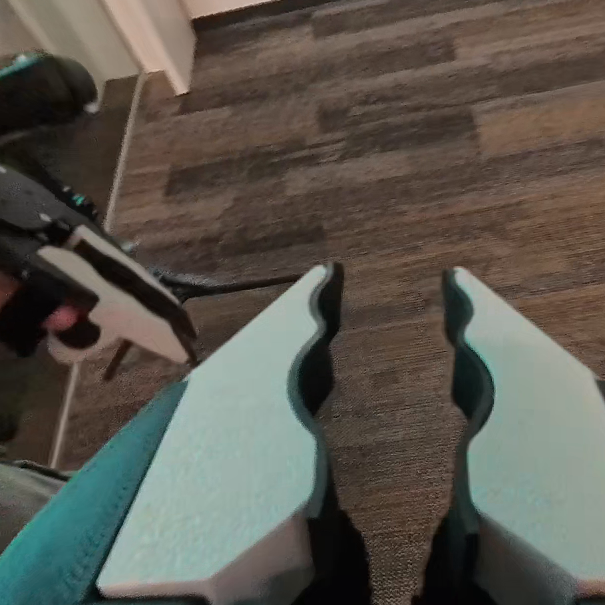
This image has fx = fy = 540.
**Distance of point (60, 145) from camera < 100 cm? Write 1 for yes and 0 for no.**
0

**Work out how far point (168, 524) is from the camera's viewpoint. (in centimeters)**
7.3

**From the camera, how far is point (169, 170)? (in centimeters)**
190.2

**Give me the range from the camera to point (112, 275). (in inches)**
15.0

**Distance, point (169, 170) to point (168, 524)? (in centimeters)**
192.5

